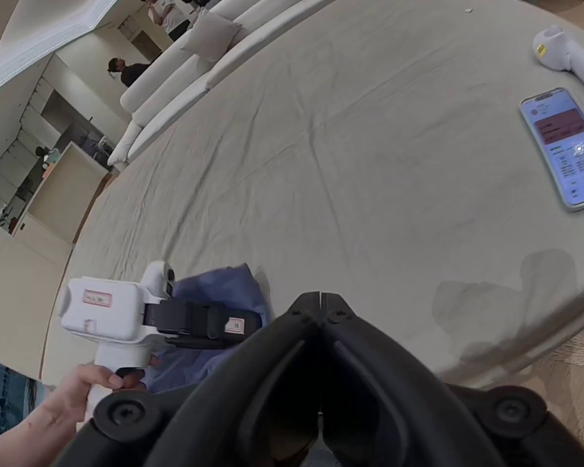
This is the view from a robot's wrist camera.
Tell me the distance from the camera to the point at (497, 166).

9 in

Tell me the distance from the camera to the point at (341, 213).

13 in

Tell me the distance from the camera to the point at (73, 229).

137 in

